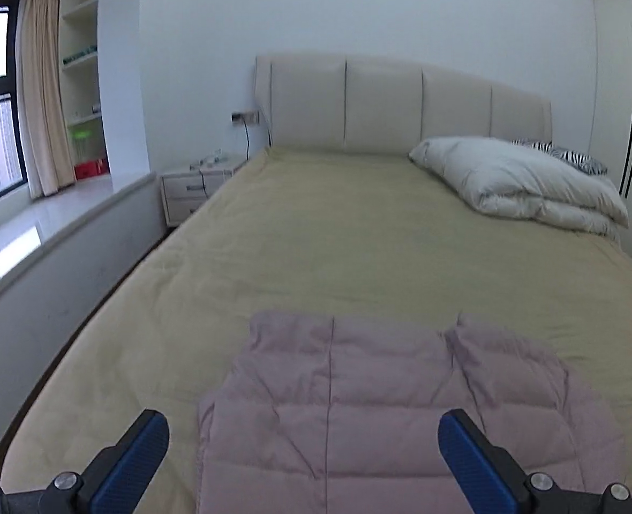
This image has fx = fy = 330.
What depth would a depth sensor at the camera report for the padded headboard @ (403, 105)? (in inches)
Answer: around 71.3 inches
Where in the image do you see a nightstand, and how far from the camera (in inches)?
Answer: (194, 185), 73.4 inches
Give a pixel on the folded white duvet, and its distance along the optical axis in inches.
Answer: (526, 179), 41.1 inches
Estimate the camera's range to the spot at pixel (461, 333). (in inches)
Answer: around 13.8 inches
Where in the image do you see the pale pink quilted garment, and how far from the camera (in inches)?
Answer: (371, 442), 10.1 inches
